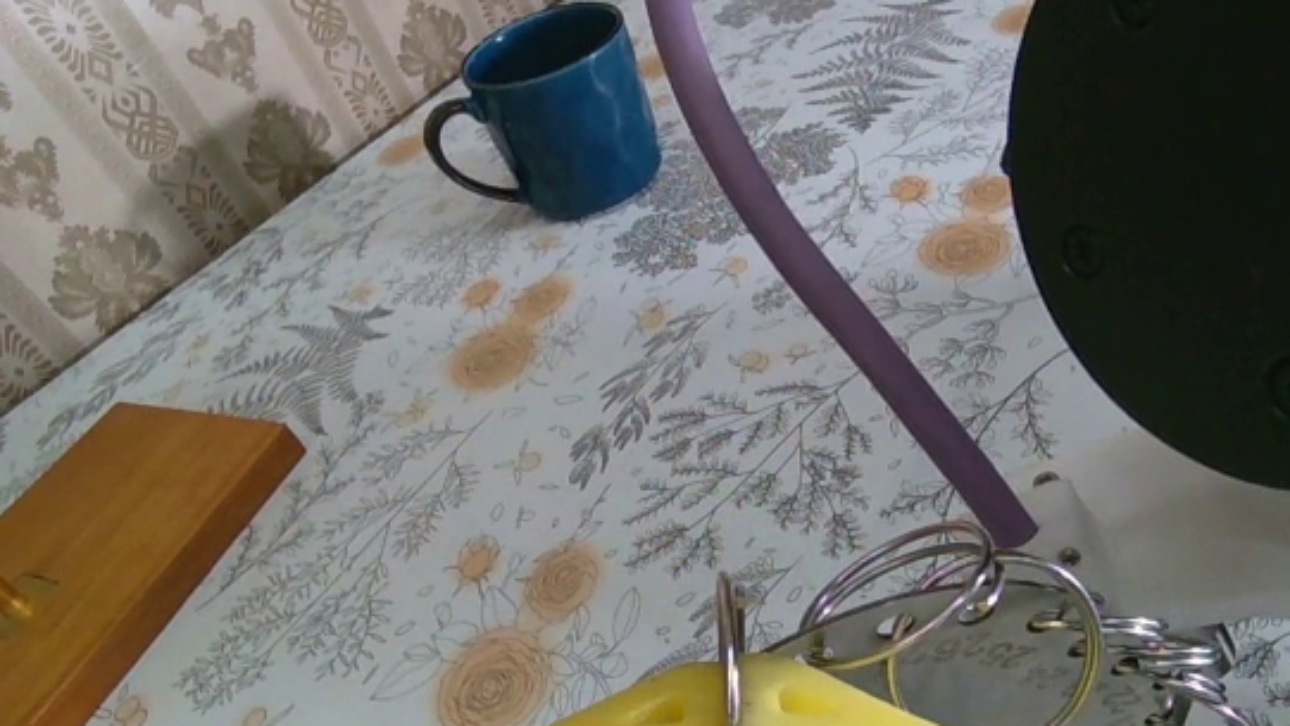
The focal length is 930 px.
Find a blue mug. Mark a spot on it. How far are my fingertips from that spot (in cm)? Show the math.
Where the fingertips would meet: at (735, 707), depth ≈ 9.4 cm
Blue mug: at (558, 94), depth ≈ 44.7 cm
Forward = object depth - fingertip depth = 44.7 - 9.4 = 35.3 cm
Right of the fingertips ≈ -7.9 cm
Down from the fingertips ≈ -16.7 cm
Total distance = √(forward² + right² + down²) = √(35.3² + (-7.9)² + (-16.7)²) = 39.8 cm
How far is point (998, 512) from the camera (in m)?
0.142
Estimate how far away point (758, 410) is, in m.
0.365
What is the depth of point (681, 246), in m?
0.461
